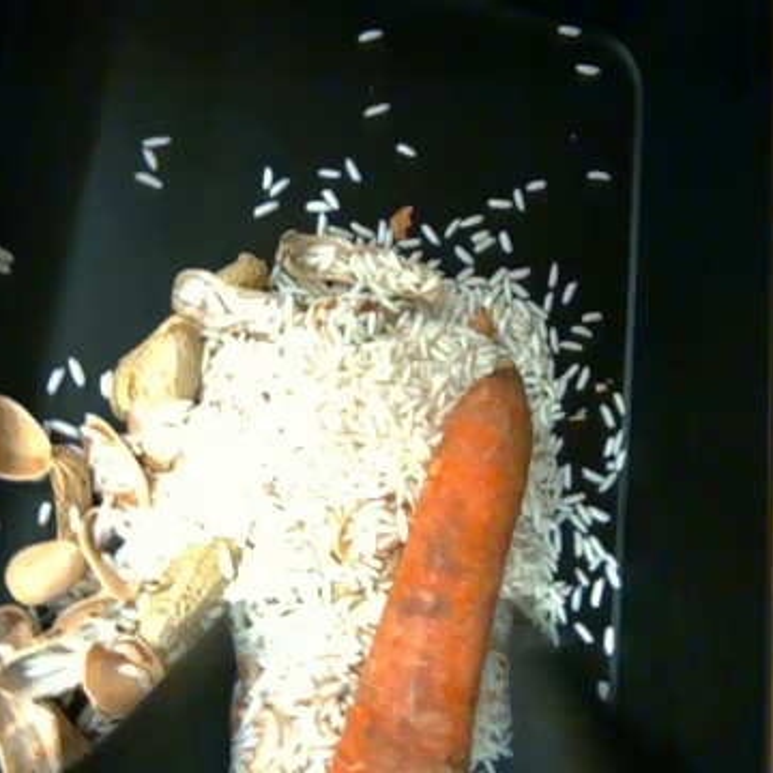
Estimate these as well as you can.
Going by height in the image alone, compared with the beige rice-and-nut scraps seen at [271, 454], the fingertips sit lower.
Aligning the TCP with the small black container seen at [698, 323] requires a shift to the right.
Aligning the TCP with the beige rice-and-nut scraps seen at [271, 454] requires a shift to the left.
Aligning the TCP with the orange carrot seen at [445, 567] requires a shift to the right.
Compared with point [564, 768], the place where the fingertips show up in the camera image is higher.
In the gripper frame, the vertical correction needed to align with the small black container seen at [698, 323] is 1 cm up.
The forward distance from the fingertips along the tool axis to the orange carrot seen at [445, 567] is 4 cm.
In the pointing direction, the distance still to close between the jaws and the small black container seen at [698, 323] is 9 cm.
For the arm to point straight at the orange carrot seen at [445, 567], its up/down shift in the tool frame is 2 cm down.
